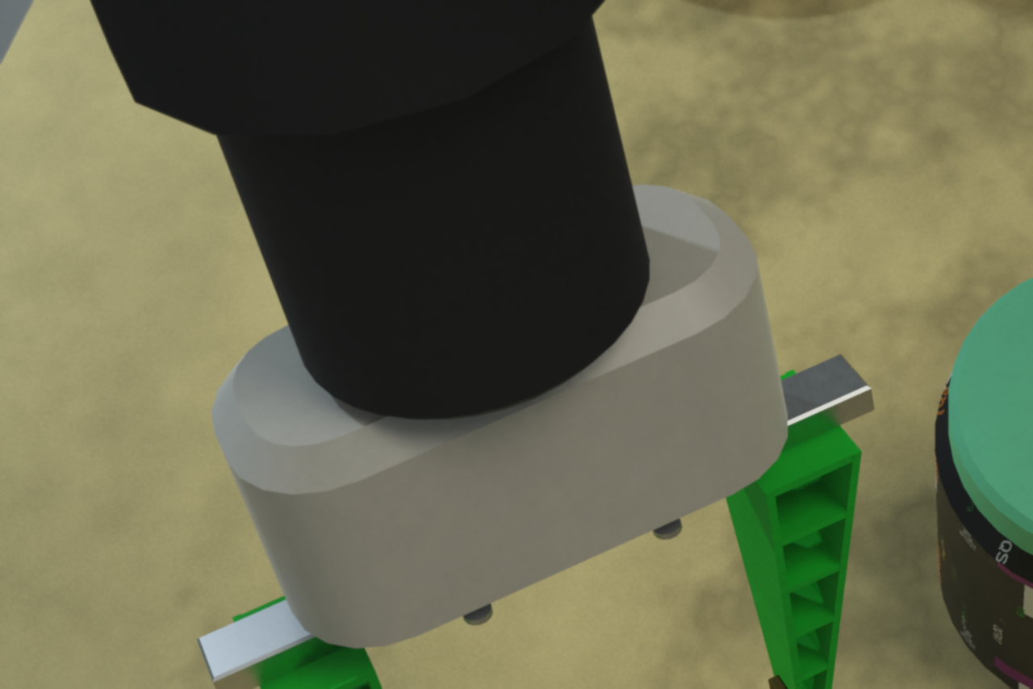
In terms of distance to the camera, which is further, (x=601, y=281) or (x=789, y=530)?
(x=789, y=530)

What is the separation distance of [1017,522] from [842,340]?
14.7 cm

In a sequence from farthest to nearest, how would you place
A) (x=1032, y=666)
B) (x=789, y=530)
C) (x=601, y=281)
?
(x=1032, y=666), (x=789, y=530), (x=601, y=281)

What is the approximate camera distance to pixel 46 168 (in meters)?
0.69

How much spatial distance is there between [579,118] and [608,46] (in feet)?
1.27

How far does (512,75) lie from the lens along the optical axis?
27.7 cm

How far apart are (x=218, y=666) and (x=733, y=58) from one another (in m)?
0.36

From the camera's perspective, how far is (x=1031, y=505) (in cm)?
46.5

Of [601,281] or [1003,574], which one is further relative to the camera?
[1003,574]

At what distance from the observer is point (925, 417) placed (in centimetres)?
58.9

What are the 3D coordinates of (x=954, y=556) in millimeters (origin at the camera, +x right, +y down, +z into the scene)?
(105, 51, 512)

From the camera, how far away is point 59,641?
0.60 m

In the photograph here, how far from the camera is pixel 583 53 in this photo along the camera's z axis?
0.948 ft

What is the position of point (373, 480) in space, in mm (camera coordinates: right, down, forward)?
(-21, 20, 314)

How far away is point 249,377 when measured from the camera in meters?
0.33

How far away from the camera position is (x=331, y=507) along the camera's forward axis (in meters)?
0.32

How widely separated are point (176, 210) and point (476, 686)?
192 mm

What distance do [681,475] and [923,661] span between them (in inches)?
9.50

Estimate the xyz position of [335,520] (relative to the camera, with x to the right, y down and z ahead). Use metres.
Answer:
(-0.027, 0.026, 0.316)

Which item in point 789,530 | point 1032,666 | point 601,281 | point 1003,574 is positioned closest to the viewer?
point 601,281

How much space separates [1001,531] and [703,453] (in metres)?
0.16

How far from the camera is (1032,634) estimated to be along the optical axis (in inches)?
19.78
